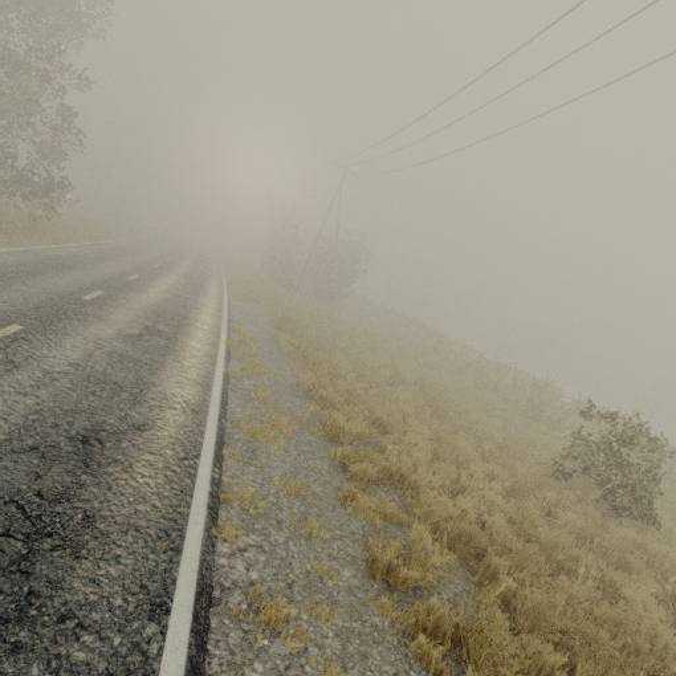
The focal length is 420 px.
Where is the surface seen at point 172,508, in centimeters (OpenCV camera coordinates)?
(-176, 182, 453)

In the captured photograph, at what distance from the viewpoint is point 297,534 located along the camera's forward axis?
512 cm

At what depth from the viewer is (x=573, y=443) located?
10.0 meters

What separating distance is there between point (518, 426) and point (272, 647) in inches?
527

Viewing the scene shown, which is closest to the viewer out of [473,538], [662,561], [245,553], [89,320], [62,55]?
[245,553]

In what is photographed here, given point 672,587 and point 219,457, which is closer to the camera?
point 219,457

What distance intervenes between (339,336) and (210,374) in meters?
11.4

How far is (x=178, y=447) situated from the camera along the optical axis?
5737mm

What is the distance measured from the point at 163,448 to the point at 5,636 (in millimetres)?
2882

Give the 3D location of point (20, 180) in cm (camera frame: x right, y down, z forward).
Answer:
(-1401, -693, 1872)

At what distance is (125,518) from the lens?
13.5ft

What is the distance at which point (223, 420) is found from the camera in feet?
23.8

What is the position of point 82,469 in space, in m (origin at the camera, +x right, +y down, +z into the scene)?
(-2.73, 1.41, 4.54)

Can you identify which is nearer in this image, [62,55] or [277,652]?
[277,652]

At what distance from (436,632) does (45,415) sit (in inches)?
201

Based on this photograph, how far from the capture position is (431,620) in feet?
13.7

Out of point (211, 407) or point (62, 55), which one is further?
point (62, 55)

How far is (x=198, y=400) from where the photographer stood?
747 cm

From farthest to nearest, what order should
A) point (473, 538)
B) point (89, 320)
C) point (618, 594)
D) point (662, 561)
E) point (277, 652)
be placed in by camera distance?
point (89, 320), point (662, 561), point (618, 594), point (473, 538), point (277, 652)

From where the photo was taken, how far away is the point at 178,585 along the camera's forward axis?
3630 millimetres

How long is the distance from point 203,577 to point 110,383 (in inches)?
159

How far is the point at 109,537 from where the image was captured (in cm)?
381

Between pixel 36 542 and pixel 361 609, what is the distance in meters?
3.03
